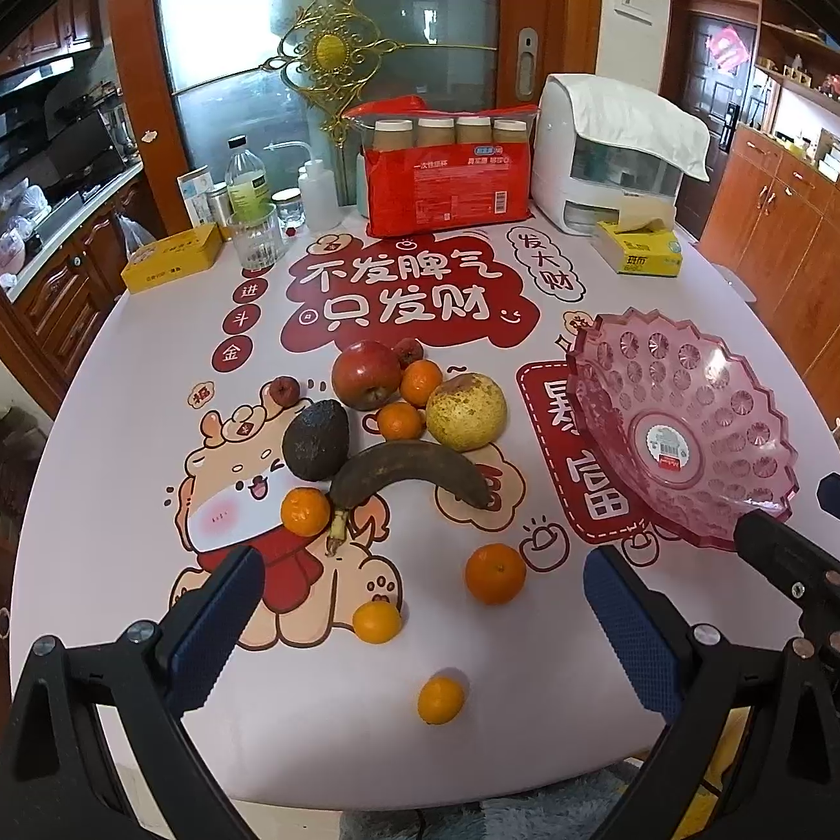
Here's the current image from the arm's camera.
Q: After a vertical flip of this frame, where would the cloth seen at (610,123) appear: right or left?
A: Right.
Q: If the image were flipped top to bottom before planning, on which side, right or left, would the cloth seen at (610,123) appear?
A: Right.
